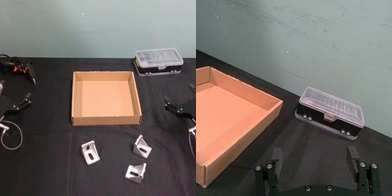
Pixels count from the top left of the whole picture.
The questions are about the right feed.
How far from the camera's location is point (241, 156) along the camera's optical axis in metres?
0.251

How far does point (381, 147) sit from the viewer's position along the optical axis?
1.258 ft

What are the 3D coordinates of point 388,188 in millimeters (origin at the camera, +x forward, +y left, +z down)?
(282, -172, 165)

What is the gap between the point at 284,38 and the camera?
71.5cm

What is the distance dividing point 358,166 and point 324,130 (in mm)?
237

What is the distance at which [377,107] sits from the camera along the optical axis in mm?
665

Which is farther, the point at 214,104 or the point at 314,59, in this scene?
the point at 314,59

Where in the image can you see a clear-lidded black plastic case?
[331,112]

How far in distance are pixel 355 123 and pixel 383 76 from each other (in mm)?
366

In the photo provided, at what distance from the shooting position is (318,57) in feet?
2.249

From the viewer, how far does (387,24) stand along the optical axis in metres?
0.547

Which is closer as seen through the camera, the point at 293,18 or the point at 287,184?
the point at 287,184

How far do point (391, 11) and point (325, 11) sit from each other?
0.756 ft

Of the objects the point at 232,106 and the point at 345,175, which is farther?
the point at 232,106

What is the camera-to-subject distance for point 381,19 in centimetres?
54.9

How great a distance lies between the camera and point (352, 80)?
2.179 ft

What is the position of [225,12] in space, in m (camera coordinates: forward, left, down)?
(0.781, 0.325, -0.412)

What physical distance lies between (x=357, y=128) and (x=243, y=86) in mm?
275
